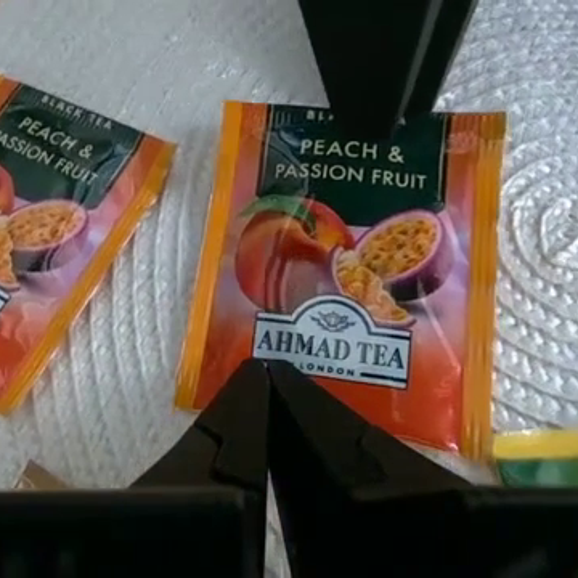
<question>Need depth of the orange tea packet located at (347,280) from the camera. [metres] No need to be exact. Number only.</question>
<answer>0.10</answer>
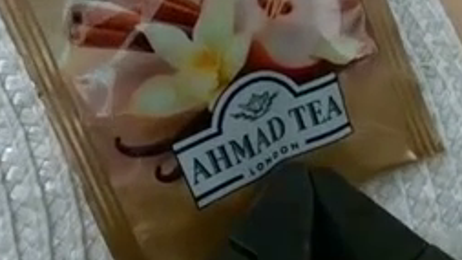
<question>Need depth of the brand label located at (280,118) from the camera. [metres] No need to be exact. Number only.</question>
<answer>0.11</answer>
